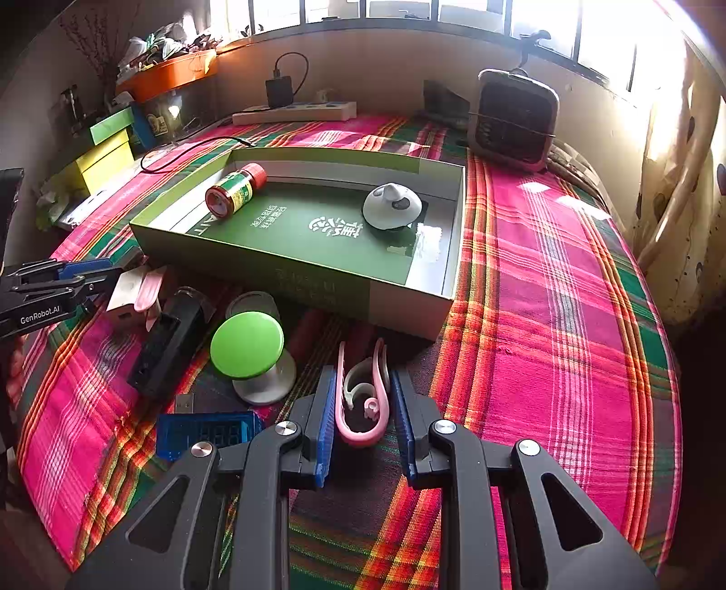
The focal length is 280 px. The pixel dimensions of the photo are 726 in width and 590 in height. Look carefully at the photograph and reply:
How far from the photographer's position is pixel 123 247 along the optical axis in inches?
8.09

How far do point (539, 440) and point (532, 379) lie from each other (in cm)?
3.4

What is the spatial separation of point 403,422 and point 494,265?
0.141 m

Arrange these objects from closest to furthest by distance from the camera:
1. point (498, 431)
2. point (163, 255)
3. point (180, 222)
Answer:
point (498, 431)
point (163, 255)
point (180, 222)

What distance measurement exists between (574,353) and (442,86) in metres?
0.497

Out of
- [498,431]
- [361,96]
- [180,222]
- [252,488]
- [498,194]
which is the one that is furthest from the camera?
[361,96]

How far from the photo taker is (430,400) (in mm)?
95

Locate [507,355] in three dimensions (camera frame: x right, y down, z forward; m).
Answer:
(0.079, 0.027, 0.135)

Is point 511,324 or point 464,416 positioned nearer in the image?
point 464,416

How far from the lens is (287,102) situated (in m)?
0.438

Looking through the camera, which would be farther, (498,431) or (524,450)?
(498,431)

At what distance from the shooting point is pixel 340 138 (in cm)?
33.6

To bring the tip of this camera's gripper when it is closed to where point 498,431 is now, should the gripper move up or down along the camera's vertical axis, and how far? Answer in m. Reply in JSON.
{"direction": "down", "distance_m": 0.023}

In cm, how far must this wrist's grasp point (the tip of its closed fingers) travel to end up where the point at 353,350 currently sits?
1.8

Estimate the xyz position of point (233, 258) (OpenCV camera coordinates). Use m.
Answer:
(-0.072, -0.026, 0.144)

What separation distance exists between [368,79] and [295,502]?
0.633 metres

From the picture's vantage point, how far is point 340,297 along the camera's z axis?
13.9cm

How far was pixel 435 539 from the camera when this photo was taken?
0.081 meters

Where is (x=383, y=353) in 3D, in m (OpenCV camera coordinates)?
(0.010, 0.022, 0.123)

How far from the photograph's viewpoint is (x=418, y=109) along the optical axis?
44.9 cm

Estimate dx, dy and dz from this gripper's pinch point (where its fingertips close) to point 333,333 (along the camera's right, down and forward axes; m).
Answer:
(-0.016, -0.021, 0.017)

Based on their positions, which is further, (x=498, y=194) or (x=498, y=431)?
(x=498, y=194)

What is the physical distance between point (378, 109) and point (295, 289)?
0.516m

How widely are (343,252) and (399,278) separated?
42 millimetres

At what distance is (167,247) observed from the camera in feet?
0.532

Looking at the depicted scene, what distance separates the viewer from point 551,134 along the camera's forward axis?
245 millimetres

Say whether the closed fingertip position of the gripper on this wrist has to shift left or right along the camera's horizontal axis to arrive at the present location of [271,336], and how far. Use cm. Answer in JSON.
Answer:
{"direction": "left", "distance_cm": 3.8}
